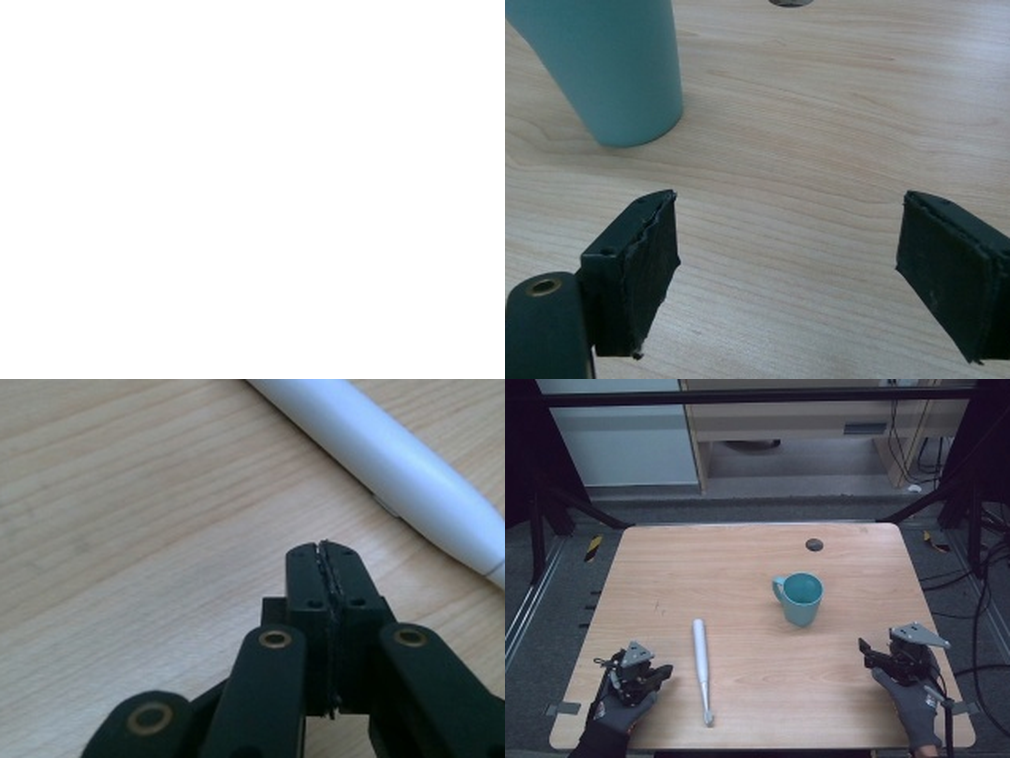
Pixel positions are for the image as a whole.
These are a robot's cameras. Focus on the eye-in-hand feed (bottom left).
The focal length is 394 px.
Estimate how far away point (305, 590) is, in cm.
8.4
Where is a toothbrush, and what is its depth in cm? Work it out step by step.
Location: (399, 472)
Edges: (422, 534), (466, 480)
Apparent size = √((466 - 422)² + (534 - 480)²) = 70 px
Physical size ≈ 2.3 cm
Distance from the camera = focal length · physical size / apparent size = 394 · 2.3 / 70 = 12.9 cm
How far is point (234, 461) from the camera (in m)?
0.159
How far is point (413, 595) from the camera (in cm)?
13.9
